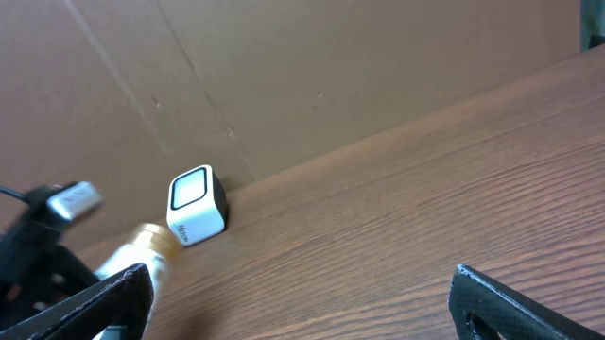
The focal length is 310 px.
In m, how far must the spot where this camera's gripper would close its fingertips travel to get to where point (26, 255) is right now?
0.23

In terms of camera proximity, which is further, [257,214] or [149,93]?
[149,93]

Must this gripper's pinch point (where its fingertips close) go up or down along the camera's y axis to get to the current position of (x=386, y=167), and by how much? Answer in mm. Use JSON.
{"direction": "up", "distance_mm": 37}

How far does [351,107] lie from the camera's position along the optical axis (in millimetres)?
602

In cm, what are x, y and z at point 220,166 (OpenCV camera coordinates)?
(-16.9, -0.4, 65.8)

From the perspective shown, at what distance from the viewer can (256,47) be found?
21.79 inches

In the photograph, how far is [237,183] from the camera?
0.68 meters

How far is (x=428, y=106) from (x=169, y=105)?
1.667ft

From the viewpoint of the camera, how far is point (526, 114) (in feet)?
1.51

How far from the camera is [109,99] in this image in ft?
1.95

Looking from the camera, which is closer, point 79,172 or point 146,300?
point 146,300

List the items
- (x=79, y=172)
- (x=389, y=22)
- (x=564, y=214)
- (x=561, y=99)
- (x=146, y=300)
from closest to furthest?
(x=146, y=300)
(x=564, y=214)
(x=561, y=99)
(x=389, y=22)
(x=79, y=172)

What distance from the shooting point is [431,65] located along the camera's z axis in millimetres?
568

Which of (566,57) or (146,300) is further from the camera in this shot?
(566,57)

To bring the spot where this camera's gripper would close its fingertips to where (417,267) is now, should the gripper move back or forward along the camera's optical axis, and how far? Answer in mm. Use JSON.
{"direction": "forward", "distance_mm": 214}

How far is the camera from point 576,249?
259 mm

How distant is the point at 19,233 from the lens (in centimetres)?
22.0

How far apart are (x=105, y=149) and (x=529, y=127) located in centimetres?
76.4

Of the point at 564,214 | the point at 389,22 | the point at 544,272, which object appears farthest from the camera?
the point at 389,22

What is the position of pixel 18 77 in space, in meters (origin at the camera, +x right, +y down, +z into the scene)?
(-0.531, -0.172, 0.574)

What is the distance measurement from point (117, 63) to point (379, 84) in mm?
491

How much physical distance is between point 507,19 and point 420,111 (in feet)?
0.69

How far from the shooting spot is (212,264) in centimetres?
46.1

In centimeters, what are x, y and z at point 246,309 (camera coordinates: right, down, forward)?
(-6.2, 16.3, 35.5)

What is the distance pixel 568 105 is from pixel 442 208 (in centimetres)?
26.7

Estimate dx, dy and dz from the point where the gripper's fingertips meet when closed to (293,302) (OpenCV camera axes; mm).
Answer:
(-7, 112, 240)

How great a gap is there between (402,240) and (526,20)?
0.48m
